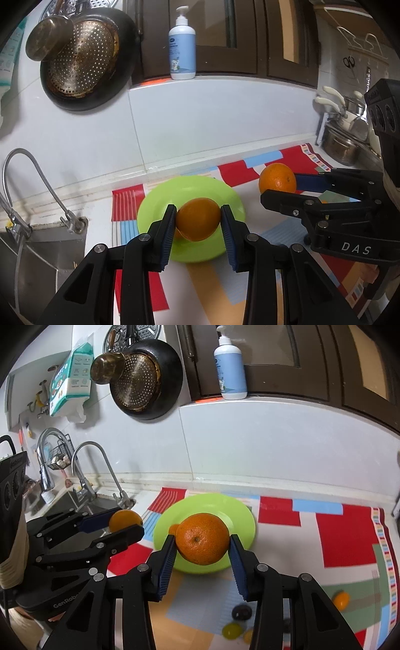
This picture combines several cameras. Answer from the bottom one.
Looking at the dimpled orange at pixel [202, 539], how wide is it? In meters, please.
around 0.038 meters

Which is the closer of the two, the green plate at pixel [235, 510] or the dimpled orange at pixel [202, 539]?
the dimpled orange

